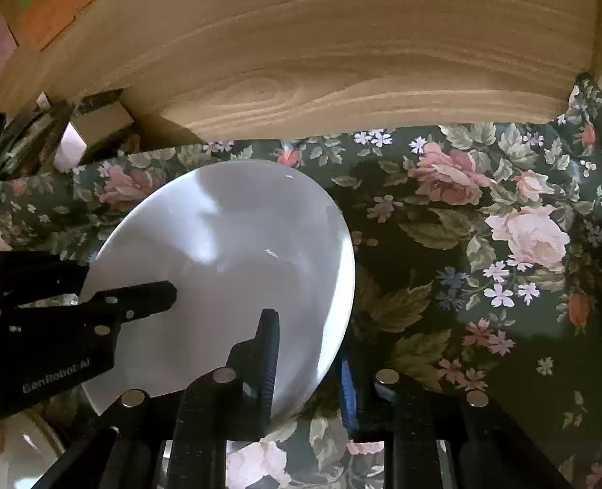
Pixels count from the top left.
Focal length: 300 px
<question>Tell me the depth offset from the surface at (x=282, y=241) to the surface at (x=71, y=224). Answer in cm. Number only.</question>
<answer>9.2</answer>
<question>Given the surface at (x=183, y=299) and the surface at (x=367, y=70), return the one closer to the camera.</question>
<answer>surface at (x=183, y=299)</answer>
<question>Identify whichever of the surface at (x=101, y=222) and the surface at (x=375, y=282) lies farther from the camera.</question>
<answer>surface at (x=101, y=222)</answer>
<question>Between the surface at (x=101, y=222) and the surface at (x=183, y=299), what's the distance? Answer in cm. Number only.</question>
<answer>16.7</answer>
<question>camera to the surface at (x=458, y=252) distance pls
Answer in cm. Number only.</question>
<answer>15.1</answer>
<question>What's the as-the-crow-flies distance from the surface at (x=282, y=241) to the surface at (x=367, y=70)? Answer in cm. Number only.</question>
<answer>14.7</answer>
